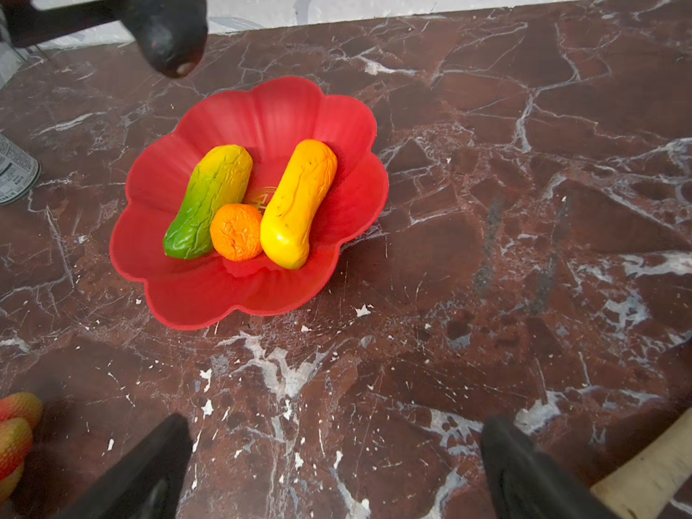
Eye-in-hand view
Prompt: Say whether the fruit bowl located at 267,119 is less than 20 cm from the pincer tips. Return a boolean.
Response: false

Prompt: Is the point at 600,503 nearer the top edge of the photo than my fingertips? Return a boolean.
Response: false

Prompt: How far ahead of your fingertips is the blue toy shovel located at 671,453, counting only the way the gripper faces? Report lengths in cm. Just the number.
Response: 4.2

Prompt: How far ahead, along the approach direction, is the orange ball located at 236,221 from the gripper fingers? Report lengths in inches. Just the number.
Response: 7.4

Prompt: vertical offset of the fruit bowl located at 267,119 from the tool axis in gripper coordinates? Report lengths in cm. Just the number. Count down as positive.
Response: -4.9

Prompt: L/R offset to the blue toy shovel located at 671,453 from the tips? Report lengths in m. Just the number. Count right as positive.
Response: 0.186

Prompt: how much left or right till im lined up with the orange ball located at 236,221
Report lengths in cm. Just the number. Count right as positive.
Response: -7.8

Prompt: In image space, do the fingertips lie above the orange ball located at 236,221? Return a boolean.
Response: false

